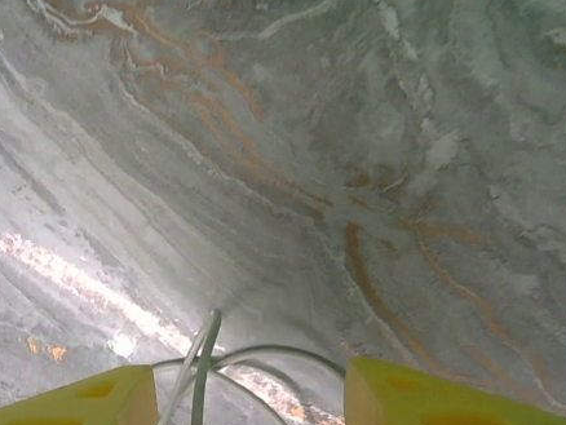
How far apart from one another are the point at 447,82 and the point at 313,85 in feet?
0.099

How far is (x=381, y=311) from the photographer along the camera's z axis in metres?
0.125

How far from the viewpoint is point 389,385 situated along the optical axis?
0.082 metres

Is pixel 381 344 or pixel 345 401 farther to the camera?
pixel 381 344

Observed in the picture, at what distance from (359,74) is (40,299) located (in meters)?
0.102

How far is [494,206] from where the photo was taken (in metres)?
0.118

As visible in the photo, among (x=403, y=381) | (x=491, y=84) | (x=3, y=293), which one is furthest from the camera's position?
(x=3, y=293)

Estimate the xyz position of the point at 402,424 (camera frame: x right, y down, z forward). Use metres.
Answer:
(0.016, 0.028, 0.070)

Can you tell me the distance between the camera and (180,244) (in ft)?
0.417

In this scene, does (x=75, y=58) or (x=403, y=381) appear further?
(x=75, y=58)

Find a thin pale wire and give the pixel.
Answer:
[198,394]

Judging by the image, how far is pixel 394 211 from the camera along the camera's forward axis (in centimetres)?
12.1

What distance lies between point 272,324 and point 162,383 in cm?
3.4

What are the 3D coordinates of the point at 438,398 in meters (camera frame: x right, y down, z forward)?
(0.023, 0.027, 0.077)

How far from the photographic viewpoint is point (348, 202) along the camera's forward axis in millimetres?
122

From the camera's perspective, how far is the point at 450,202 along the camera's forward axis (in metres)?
0.119

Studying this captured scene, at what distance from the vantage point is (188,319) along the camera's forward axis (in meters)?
0.130

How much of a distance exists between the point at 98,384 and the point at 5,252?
0.232ft
